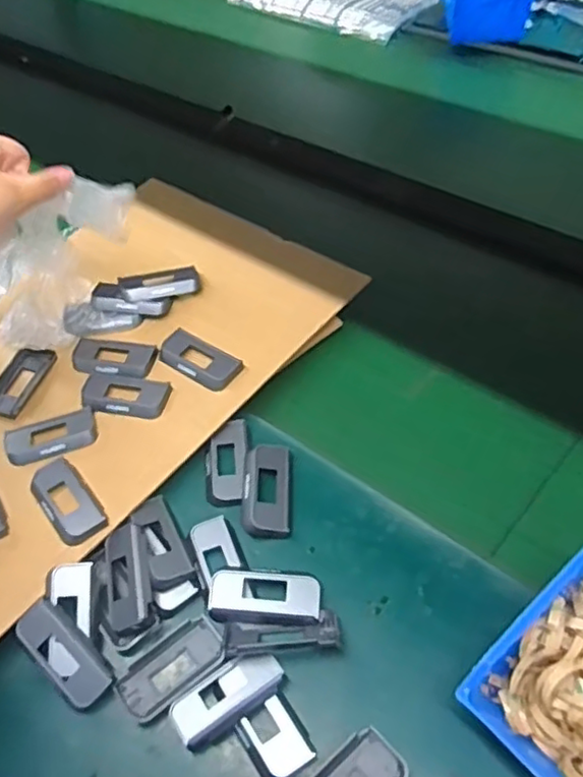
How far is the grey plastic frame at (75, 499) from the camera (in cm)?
50.7
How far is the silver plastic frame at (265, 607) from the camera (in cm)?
45.7
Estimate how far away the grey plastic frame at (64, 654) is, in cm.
45.3
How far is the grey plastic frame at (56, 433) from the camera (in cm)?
55.0
